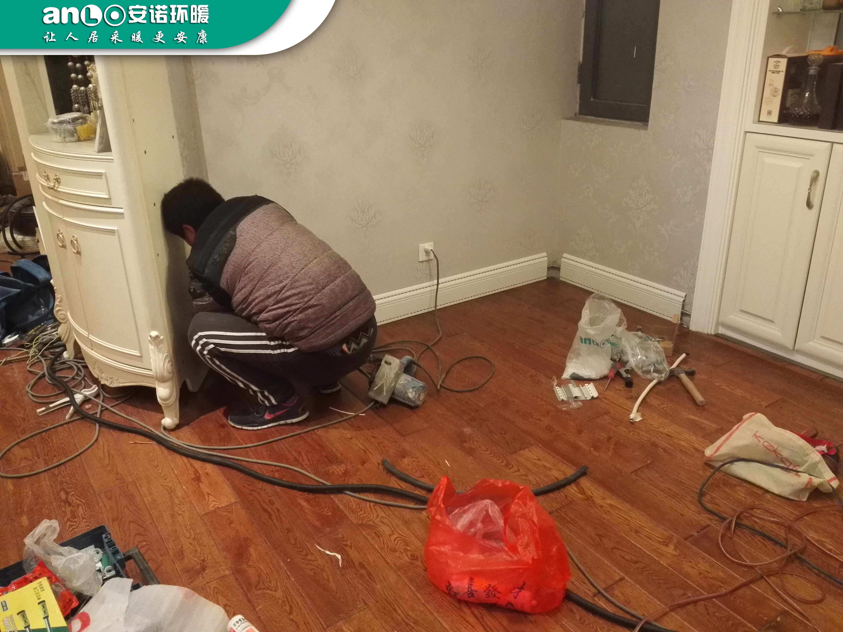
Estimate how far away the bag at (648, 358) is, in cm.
287.0
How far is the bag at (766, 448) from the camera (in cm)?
224.6
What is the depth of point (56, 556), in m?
1.700
